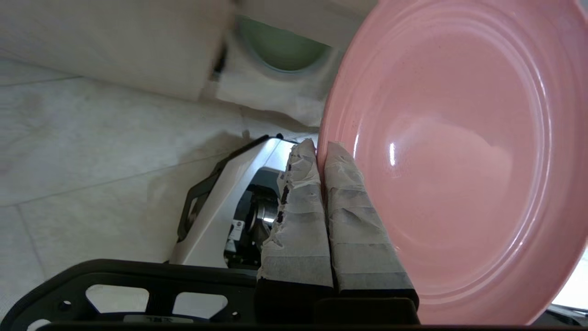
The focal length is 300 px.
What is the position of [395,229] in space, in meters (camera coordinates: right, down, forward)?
(0.056, 0.033, 0.167)

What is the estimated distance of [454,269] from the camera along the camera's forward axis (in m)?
0.18

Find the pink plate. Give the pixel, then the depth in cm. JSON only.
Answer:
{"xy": [454, 156], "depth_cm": 17.2}

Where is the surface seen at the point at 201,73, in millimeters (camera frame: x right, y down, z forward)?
(-202, -210, 651)

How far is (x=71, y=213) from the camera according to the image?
94.8cm

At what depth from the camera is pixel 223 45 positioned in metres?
0.56

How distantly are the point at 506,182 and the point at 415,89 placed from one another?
0.09 meters

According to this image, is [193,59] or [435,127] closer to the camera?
[435,127]

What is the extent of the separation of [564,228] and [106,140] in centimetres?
109.6

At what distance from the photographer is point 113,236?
99.5cm

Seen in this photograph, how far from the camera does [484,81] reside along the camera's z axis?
6.65 inches

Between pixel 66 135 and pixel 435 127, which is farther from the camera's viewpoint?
pixel 66 135

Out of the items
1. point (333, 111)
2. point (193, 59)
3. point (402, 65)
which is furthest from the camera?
point (193, 59)

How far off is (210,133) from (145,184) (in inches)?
10.77

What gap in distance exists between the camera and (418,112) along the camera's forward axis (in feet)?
0.53

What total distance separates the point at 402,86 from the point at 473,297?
0.14 m

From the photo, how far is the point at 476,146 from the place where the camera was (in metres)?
0.17

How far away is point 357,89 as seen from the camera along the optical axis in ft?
0.46
